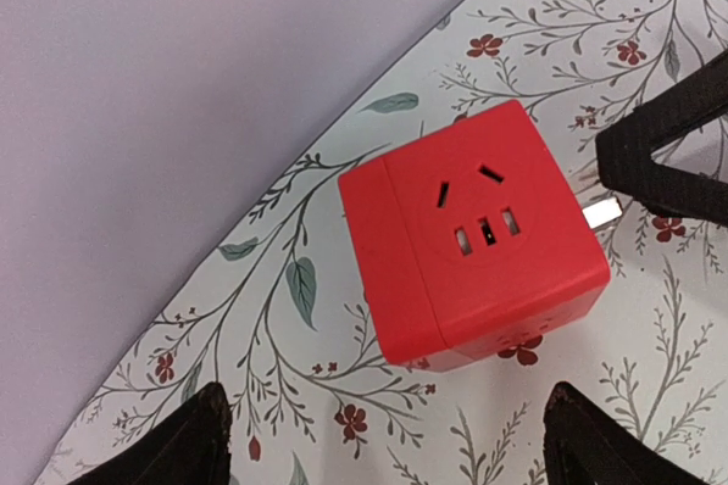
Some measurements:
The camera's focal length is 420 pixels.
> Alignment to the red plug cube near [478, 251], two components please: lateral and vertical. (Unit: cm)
2.2 cm right, 3.4 cm up
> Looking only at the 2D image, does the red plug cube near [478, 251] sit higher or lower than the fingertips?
higher
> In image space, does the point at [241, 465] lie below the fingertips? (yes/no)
yes
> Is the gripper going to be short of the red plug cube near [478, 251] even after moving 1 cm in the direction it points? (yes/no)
yes
